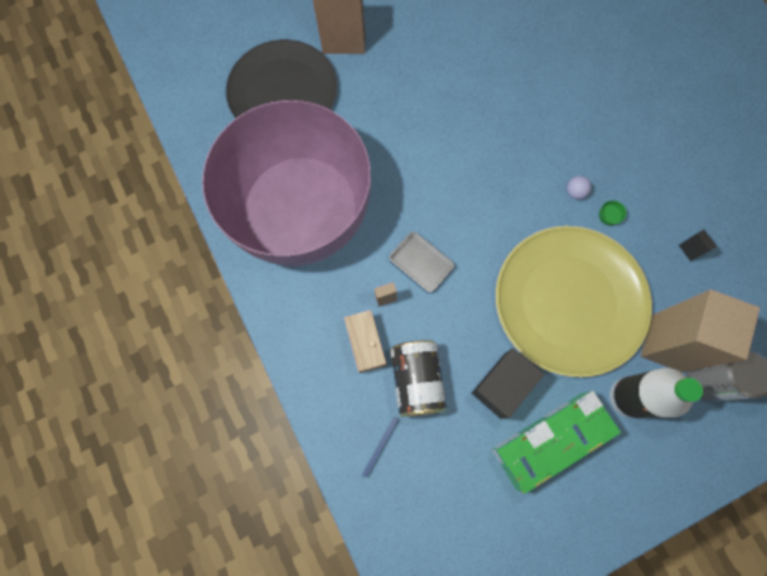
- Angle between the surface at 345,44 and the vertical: 0 degrees
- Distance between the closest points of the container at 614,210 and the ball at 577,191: 3.0 centimeters
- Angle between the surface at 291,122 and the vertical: 8 degrees
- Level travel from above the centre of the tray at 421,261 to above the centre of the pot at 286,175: 23.4 centimeters
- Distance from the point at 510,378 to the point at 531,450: 10.8 centimeters
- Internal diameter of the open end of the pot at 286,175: 25.4 centimeters
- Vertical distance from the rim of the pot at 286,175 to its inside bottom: 13.1 centimeters
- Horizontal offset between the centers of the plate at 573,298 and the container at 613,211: 17.4 centimeters
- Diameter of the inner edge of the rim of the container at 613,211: 4.1 centimeters
